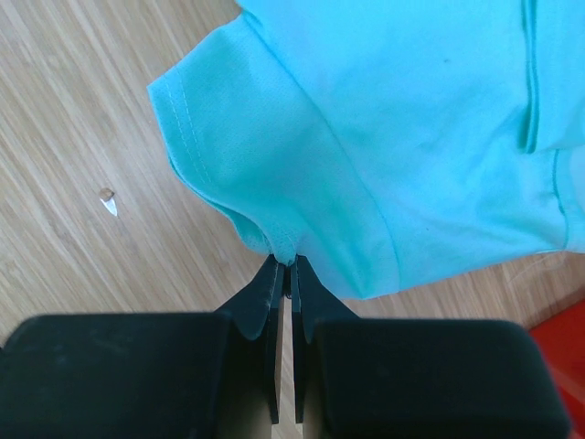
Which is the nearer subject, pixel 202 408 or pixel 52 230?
pixel 202 408

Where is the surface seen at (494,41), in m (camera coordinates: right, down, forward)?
(0.115, -0.102, 0.203)

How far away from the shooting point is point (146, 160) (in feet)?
0.636

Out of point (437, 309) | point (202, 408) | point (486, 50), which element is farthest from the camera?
point (437, 309)

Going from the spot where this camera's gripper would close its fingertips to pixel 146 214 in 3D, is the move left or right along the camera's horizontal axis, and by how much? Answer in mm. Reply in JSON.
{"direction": "left", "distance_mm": 79}

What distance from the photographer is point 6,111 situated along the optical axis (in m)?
0.178

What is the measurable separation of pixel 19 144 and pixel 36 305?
0.291 ft

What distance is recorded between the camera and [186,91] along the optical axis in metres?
0.175

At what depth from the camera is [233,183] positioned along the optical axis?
189mm

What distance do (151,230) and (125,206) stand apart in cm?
1.9

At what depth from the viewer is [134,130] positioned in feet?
0.623

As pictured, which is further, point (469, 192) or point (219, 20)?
point (469, 192)

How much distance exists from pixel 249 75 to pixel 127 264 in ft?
0.410

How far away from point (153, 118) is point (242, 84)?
52 millimetres

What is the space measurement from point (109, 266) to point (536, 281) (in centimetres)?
28.2

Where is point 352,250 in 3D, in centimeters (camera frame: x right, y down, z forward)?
(3.5, 1.8, 21.3)

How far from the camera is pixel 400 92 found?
0.656 feet

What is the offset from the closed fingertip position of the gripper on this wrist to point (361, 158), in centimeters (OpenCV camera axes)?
(4.2, -5.3, 5.7)

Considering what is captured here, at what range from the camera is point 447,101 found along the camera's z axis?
205 millimetres

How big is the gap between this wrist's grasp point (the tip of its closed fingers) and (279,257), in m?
0.014

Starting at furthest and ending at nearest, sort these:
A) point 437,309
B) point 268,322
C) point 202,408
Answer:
point 437,309 > point 268,322 > point 202,408

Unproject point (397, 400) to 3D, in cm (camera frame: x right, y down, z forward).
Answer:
(0.9, 1.5, 3.0)

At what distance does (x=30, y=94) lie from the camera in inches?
7.01

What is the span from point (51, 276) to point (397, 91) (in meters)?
0.219

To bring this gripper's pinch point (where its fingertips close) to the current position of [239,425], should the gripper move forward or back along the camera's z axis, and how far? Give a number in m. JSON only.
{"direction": "back", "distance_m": 0.099}

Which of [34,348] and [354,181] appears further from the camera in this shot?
[354,181]

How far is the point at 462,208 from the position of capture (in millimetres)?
219
